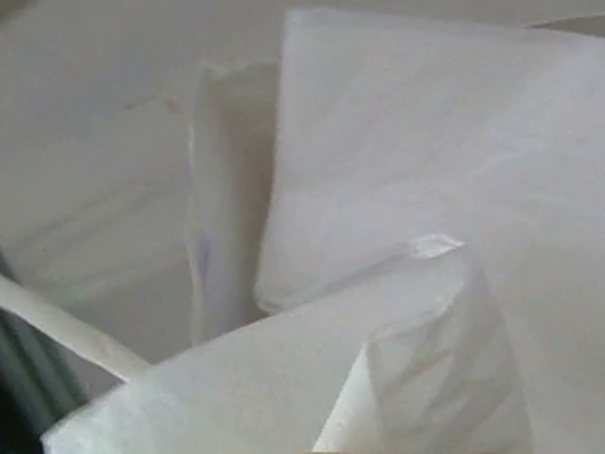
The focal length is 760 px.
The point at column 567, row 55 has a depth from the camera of 14 cm.
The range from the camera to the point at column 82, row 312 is 46 cm.
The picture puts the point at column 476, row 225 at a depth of 14 cm.
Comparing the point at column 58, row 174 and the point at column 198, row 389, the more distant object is the point at column 58, row 174.
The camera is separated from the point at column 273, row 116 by 16 cm.
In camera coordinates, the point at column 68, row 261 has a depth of 48 cm.
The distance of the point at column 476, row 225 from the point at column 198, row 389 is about 6 cm.
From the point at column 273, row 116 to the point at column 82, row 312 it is 33 cm.
